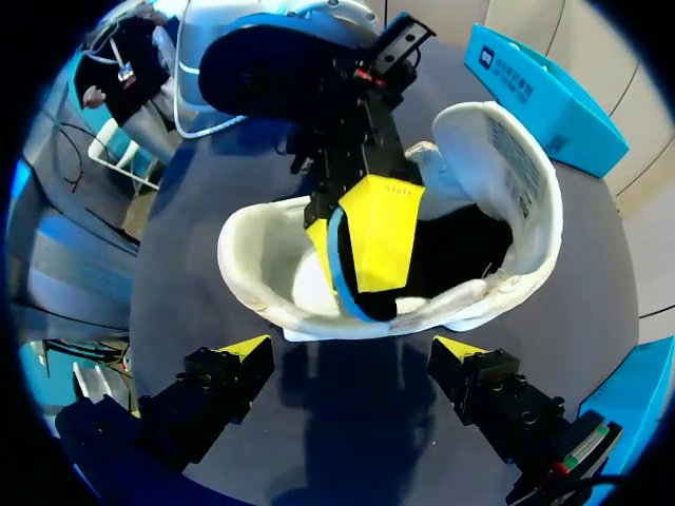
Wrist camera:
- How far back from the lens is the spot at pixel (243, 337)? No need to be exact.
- 7 inches.
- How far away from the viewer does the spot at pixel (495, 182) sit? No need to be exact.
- 3 inches.
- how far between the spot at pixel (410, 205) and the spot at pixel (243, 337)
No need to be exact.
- 8 inches.
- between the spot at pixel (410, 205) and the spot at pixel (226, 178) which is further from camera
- The spot at pixel (226, 178).
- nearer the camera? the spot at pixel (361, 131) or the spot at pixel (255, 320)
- The spot at pixel (361, 131).
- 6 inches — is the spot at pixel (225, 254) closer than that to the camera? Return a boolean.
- True
